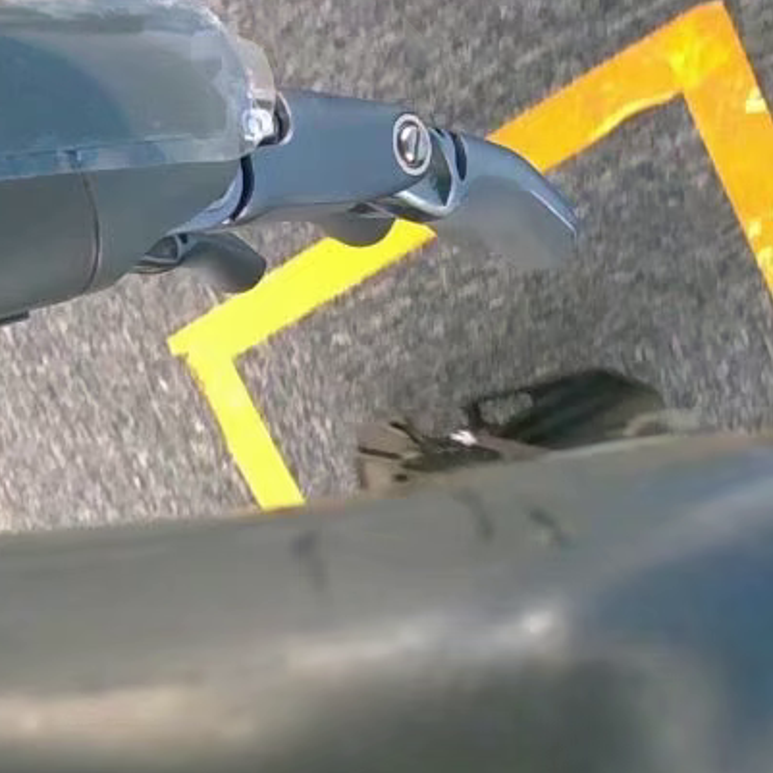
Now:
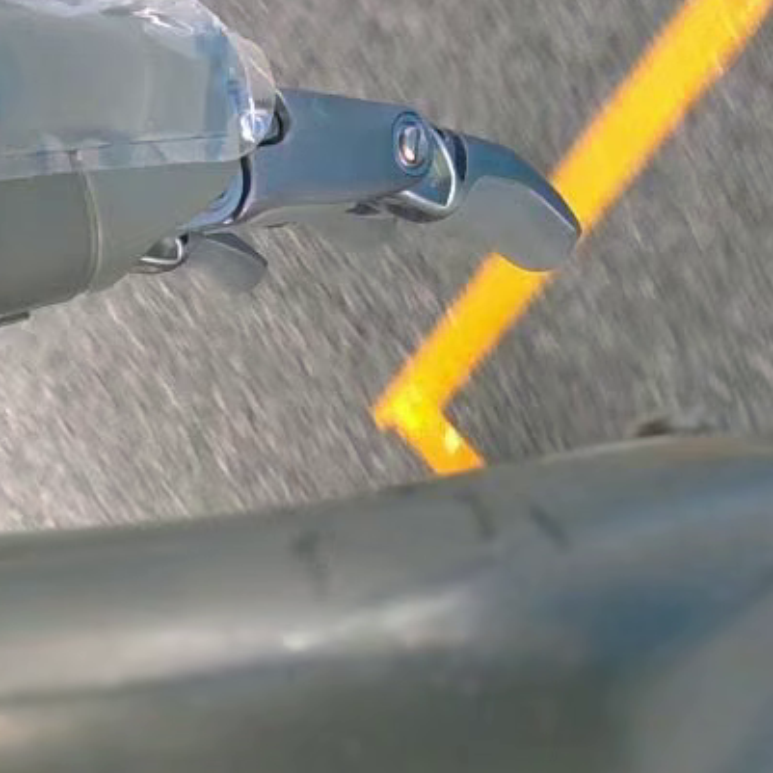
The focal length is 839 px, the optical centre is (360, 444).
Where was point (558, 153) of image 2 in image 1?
hidden
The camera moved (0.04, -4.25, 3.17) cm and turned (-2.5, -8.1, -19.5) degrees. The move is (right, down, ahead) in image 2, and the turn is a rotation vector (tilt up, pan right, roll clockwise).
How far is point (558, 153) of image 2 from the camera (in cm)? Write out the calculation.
Same point in image 1: hidden, so can't triangulate
Depth by eye ≈ 56.2 cm
